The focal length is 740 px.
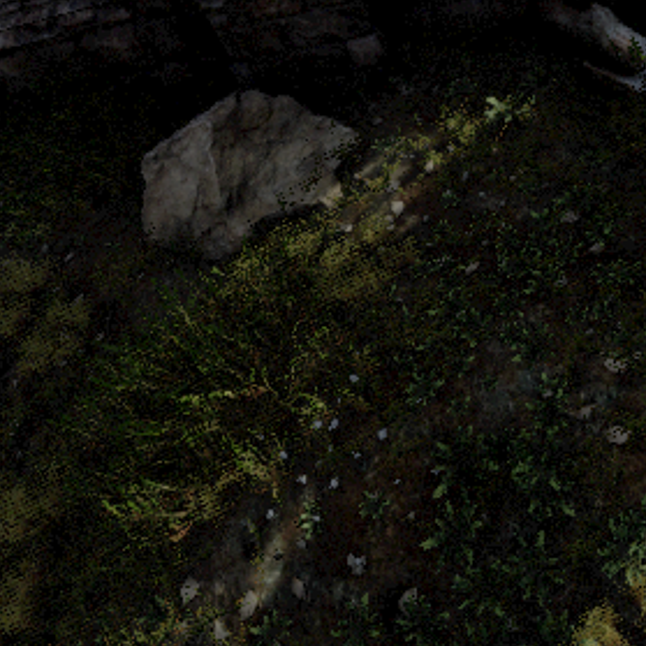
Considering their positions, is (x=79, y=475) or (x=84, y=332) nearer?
(x=79, y=475)

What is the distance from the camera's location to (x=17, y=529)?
5028mm

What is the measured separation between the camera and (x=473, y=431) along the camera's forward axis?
412 cm

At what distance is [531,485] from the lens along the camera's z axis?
3674 mm

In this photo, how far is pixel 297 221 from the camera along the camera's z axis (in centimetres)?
556

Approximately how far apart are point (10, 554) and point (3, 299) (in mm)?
2323

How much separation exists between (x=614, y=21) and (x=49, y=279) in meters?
4.91

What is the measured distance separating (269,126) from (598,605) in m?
3.98

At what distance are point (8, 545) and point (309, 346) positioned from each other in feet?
7.42

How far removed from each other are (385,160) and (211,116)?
1.38 meters

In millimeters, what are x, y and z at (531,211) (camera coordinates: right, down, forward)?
(1354, -729, 4612)

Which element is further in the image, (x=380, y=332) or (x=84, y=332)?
(x=84, y=332)

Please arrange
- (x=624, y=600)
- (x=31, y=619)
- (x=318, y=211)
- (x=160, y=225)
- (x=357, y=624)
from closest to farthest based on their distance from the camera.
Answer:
(x=624, y=600) → (x=357, y=624) → (x=31, y=619) → (x=318, y=211) → (x=160, y=225)

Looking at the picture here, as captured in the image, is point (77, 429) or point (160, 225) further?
point (160, 225)

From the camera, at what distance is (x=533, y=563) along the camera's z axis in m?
3.55

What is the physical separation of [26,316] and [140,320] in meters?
1.10

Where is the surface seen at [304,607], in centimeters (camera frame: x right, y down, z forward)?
(-6, 137, 411)

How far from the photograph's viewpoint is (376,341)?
4593mm

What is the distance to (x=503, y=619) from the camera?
3.49m

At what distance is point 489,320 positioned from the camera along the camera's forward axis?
14.5ft

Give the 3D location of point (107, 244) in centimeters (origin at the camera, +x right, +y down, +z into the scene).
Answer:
(-174, -71, 631)

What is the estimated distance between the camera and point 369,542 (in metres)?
4.09

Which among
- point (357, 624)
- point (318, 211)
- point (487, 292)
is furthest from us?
point (318, 211)
